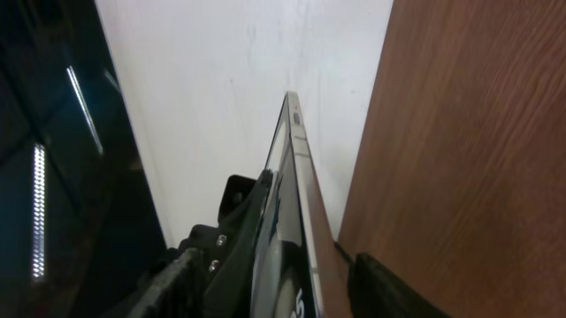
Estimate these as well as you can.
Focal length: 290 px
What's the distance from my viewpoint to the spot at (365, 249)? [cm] 55.1 centimetres
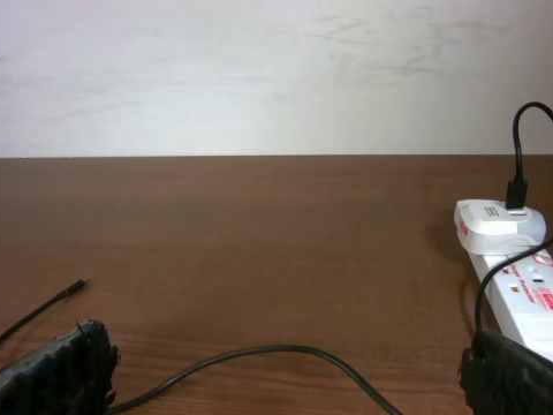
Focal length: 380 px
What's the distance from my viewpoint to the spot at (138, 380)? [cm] 28.3 centimetres
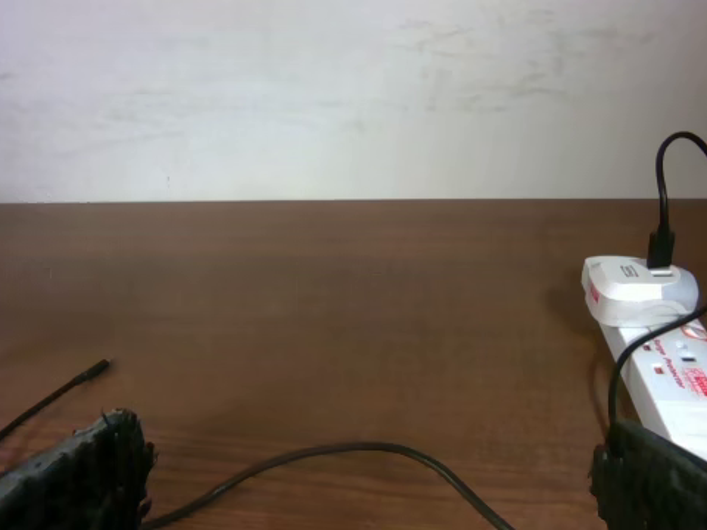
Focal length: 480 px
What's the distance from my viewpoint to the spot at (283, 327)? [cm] 40.9 centimetres
